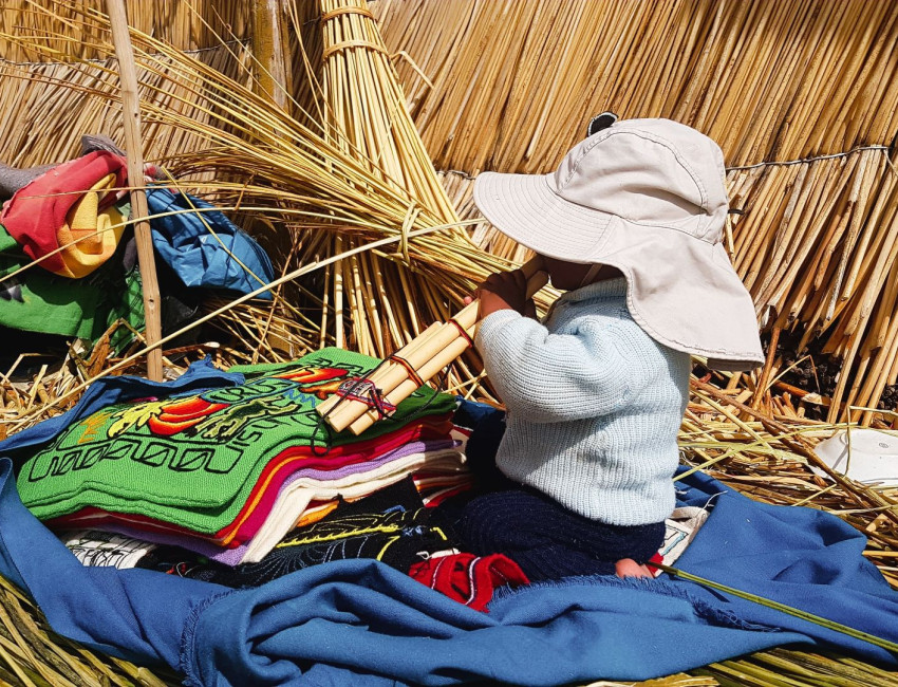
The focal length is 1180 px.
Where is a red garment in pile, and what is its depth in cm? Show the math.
Location: (267, 485)
Edges: (49, 526), (451, 425)
Apparent size = √((451 - 49)² + (526 - 425)²) = 414 px
True size ≈ 43.5 cm
Distance = focal length · true size / apparent size = 1180 · 43.5 / 414 = 124.0 cm
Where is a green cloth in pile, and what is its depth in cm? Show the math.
Location: (201, 444)
Edges: (20, 495), (451, 396)
Apparent size = √((451 - 20)² + (495 - 396)²) = 442 px
True size ≈ 46.8 cm
Distance = focal length · true size / apparent size = 1180 · 46.8 / 442 = 124.9 cm
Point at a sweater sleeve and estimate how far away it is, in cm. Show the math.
Location: (552, 369)
Edges: (475, 341), (628, 394)
Apparent size = √((628 - 475)² + (394 - 341)²) = 162 px
True size ≈ 15.8 cm
Distance = focal length · true size / apparent size = 1180 · 15.8 / 162 = 115.1 cm
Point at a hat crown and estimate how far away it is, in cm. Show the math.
Location: (649, 175)
Edges: (562, 161), (725, 192)
Apparent size = √((725 - 562)² + (192 - 161)²) = 166 px
True size ≈ 16.6 cm
Distance = focal length · true size / apparent size = 1180 · 16.6 / 166 = 118.0 cm
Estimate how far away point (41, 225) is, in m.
1.527
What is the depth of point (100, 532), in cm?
127.7
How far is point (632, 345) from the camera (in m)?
1.173
